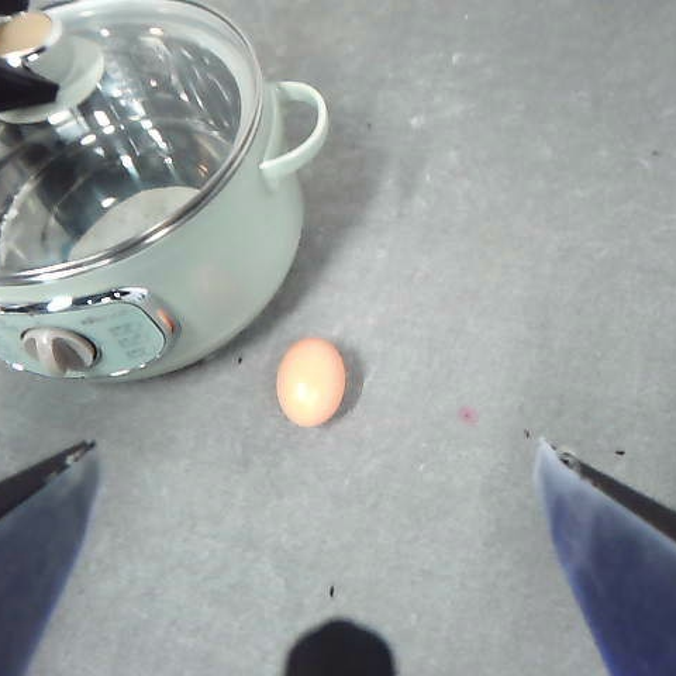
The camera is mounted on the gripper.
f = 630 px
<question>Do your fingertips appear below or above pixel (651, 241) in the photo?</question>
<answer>below</answer>
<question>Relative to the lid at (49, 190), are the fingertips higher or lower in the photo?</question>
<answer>lower</answer>
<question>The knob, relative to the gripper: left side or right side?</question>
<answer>left</answer>
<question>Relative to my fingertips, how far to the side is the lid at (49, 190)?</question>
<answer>left: 8.2 inches</answer>
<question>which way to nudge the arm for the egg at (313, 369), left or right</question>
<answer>left</answer>
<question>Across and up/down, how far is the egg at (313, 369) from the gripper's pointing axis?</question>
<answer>left: 0.4 inches; down: 3.5 inches</answer>
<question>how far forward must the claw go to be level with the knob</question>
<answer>~8.5 inches</answer>
